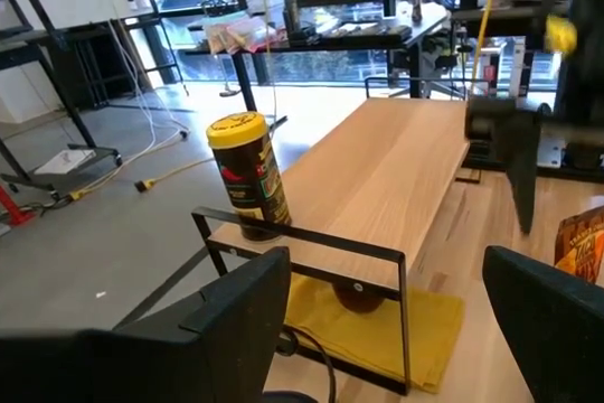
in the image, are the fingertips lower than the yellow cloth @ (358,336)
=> No.
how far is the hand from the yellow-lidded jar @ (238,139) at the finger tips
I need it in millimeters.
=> Approximately 204 mm.
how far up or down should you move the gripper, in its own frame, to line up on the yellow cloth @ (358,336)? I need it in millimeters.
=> 219 mm down.
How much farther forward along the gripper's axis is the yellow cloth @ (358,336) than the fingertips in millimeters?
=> Approximately 233 mm.
